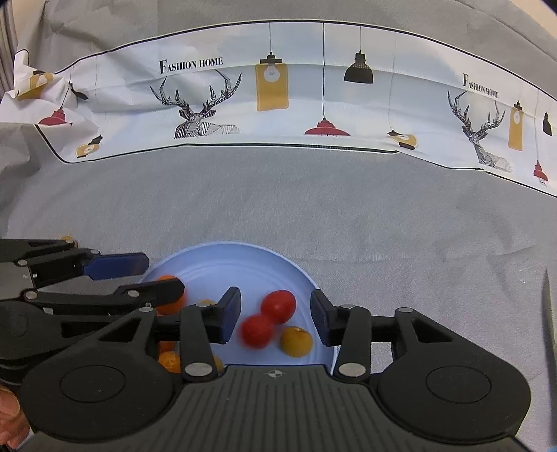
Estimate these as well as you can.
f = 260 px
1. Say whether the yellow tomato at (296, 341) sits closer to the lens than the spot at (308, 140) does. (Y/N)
Y.
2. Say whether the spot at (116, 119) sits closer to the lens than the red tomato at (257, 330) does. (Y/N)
N.
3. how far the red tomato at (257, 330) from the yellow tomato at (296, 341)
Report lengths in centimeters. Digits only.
3.4
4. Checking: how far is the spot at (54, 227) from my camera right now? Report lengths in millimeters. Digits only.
299
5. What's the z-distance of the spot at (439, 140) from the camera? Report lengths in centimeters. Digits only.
42.9
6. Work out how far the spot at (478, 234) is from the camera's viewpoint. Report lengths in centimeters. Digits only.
29.4
